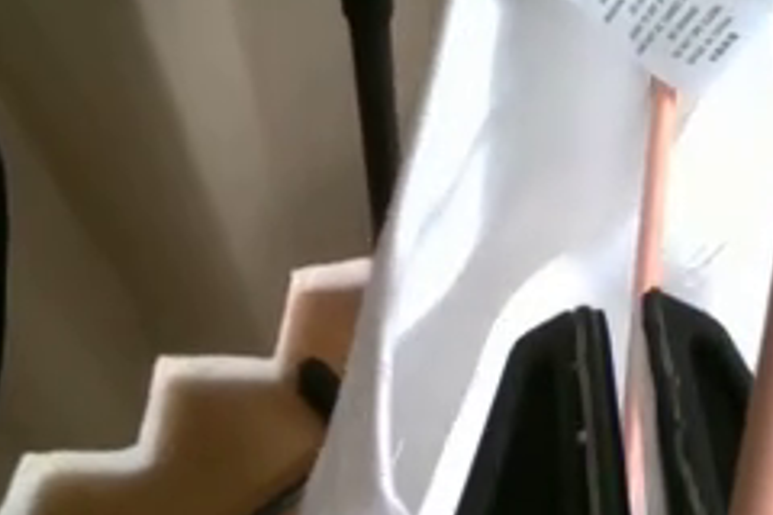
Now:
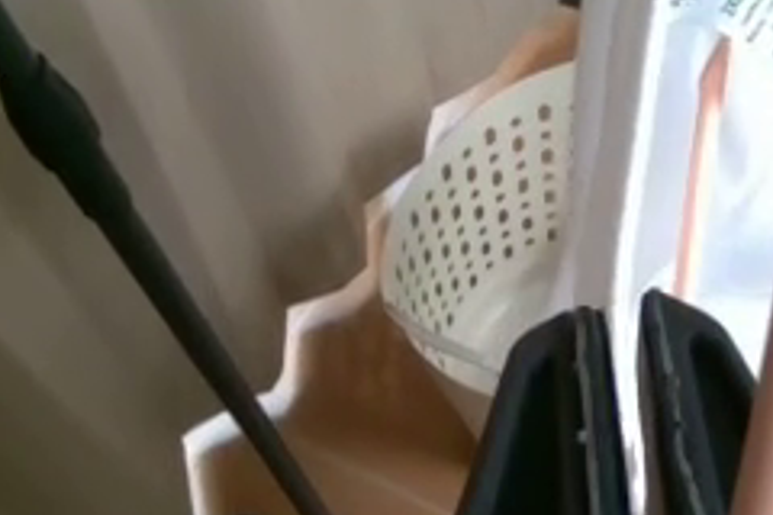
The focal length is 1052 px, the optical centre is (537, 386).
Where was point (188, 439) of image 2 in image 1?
[298, 275]
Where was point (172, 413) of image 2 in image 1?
[299, 247]
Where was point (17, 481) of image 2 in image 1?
[135, 247]
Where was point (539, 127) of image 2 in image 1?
hidden
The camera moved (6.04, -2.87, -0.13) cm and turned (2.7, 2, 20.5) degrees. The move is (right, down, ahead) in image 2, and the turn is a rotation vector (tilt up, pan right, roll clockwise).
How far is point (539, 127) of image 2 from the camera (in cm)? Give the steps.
In image 1: hidden, so can't triangulate
Depth ~ 116.5 cm
